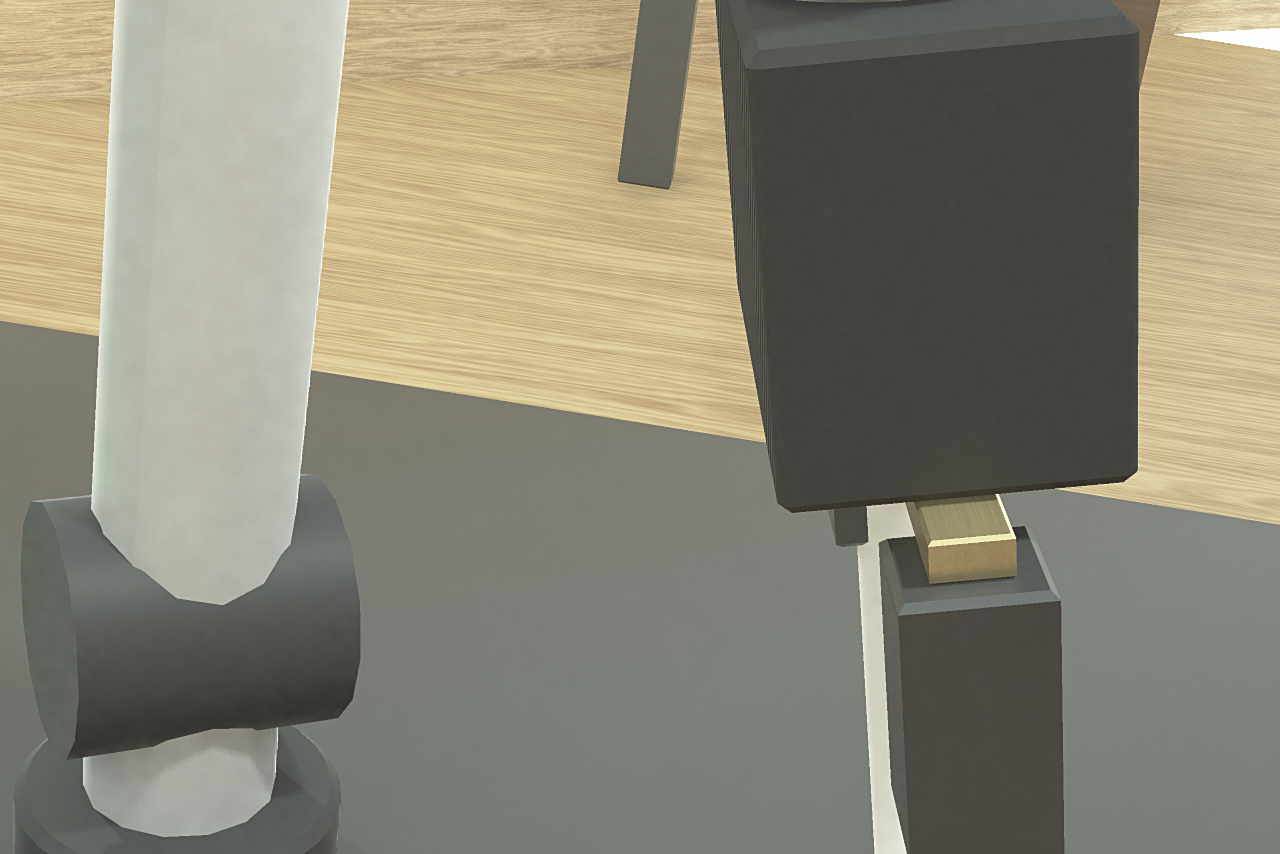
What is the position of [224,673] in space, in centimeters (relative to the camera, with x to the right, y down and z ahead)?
(-13.9, 8.3, 73.0)

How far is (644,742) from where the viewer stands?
3.017ft

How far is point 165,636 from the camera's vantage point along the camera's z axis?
0.718m

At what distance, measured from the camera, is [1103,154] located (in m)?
0.248

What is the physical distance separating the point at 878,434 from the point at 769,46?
1.93 inches

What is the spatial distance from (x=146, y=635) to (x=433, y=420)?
46.6 centimetres

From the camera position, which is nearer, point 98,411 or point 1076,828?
point 98,411

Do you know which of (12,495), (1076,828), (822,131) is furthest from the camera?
(12,495)

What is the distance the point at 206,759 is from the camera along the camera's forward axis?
0.755 metres

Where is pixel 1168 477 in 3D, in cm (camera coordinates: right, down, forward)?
(71.2, 6.8, 293.4)

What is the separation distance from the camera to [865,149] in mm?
247

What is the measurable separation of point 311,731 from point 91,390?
333 millimetres

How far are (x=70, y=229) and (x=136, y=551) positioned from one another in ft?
8.629

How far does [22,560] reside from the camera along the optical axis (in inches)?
30.53

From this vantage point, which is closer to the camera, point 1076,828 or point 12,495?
point 1076,828

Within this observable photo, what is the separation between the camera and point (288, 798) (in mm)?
795

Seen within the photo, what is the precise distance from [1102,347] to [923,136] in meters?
0.035

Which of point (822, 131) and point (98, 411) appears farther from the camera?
point (98, 411)

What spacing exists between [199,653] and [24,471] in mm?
377

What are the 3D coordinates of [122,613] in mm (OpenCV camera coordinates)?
(-169, 61, 712)

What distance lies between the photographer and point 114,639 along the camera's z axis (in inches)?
27.95

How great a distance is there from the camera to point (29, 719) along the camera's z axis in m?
0.879

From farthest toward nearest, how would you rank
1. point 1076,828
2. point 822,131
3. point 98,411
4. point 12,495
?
point 12,495
point 1076,828
point 98,411
point 822,131
